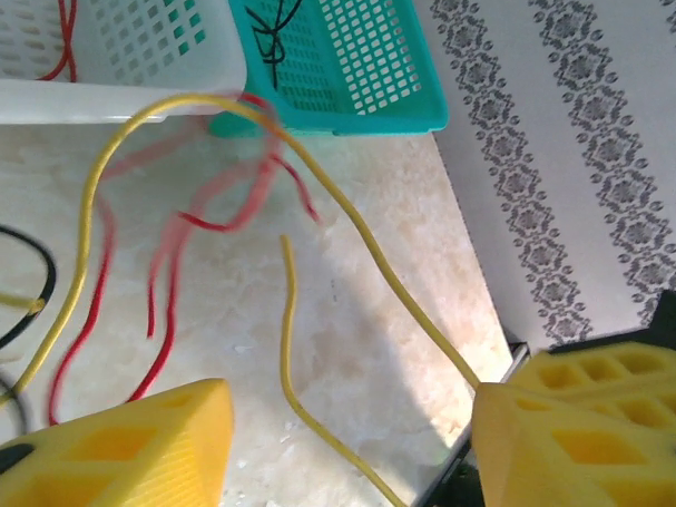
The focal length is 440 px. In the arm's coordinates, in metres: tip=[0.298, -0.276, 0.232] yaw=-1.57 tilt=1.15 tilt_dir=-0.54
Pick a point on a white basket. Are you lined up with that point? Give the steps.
White basket: at (157, 36)
Spot straight below the gripper: (36, 426)
Gap right in the image ≈ -0.015 m (measured parallel to the ground, though from here the point appears right of the landing spot)
Gap up in the image ≈ 0.219 m
Image right, in the arm's axes = (cos(yaw), sin(yaw)) = (cos(-1.57), sin(-1.57)) = (0.001, -1.000)
Image up, in the arm's axes = (-sin(yaw), cos(yaw)) = (1.000, 0.001)
Move = gap right × image right + gap up × image up = -0.015 × (0.001, -1.000) + 0.219 × (1.000, 0.001) = (0.219, 0.015) m
Target = tip + move = (0.298, -0.276) + (0.219, 0.015) = (0.517, -0.261) m
Distance to move = √(0.219² + 0.015²) = 0.220 m
Lined up (within 0.02 m)? 0.220 ≥ 0.02, so no
